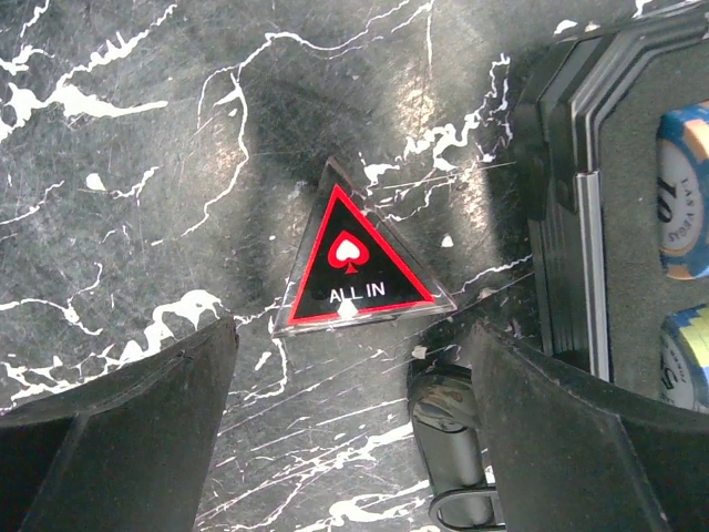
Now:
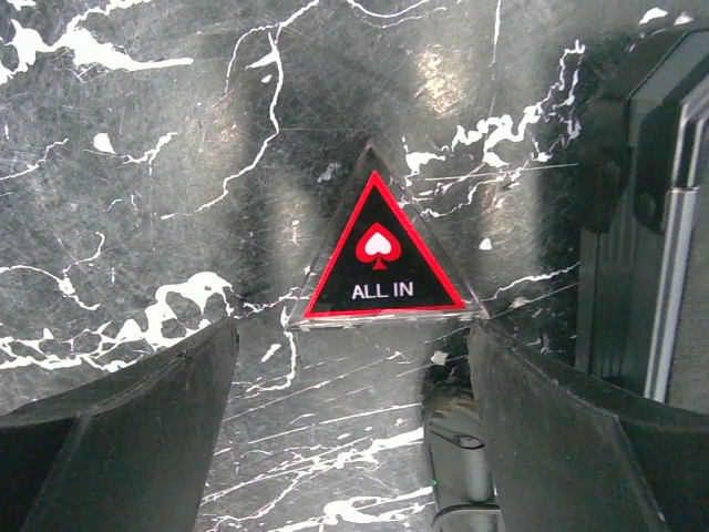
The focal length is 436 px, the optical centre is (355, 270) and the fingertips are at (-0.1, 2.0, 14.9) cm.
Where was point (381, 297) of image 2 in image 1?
[356, 299]
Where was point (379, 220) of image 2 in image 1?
[346, 228]
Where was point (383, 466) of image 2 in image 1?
[381, 462]
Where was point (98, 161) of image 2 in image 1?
[91, 198]
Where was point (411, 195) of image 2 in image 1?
[373, 203]
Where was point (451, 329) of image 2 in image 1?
[427, 324]
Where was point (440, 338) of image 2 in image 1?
[417, 333]
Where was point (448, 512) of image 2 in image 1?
[442, 498]
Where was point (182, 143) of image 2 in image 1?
[164, 176]
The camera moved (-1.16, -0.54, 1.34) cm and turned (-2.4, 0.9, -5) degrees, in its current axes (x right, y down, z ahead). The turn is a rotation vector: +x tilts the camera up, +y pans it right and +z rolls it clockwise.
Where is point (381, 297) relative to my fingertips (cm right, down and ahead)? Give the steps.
Match in image 1: (356, 299)
Lens distortion: small
Corrected for the turn = (356, 299) rotated by (2.4, -0.9, 5) degrees = (347, 280)
Parallax in x = 347 - 381 = -34 px
Pixels from centre = 347 - 355 = -8 px
Depth = (focal length × move right - pixels from centre × move ahead) / parallax = (436 × (-1.16) - (-8) × 1.34) / (-34) = (-505.76 - (-10.72)) / (-34) = -495.04 / (-34) = 14.6 cm
Right of the camera = (x - centre x) × depth / focal length = (381 - 355) × 14.6 / 436 = 0.9 cm
Down from the camera = (y - centre y) × depth / focal length = (297 - 270) × 14.6 / 436 = 0.9 cm
Offset = (right, down, depth) - fingertips = (0.9, 0.9, 14.6) - (-0.1, 2.0, 14.9) = (1.0, -1.1, -0.3) cm
Between the fingers? maybe
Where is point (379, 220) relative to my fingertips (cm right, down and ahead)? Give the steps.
Match in image 1: (346, 228)
Lens distortion: small
Corrected for the turn = (346, 228) rotated by (2.4, -0.9, 5) degrees = (344, 209)
Parallax in x = 344 - 379 = -35 px
Pixels from centre = 344 - 355 = -11 px
Depth = (focal length × move right - pixels from centre × move ahead) / parallax = (436 × (-1.16) - (-11) × 1.34) / (-35) = (-505.76 - (-14.74)) / (-35) = -491.02 / (-35) = 14.0 cm
Right of the camera = (x - centre x) × depth / focal length = (379 - 355) × 14.0 / 436 = 0.8 cm
Down from the camera = (y - centre y) × depth / focal length = (220 - 270) × 14.0 / 436 = -1.6 cm
Offset = (right, down, depth) - fingertips = (0.8, -1.6, 14.0) - (-0.1, 2.0, 14.9) = (0.9, -3.6, -0.9) cm
Between the fingers? no
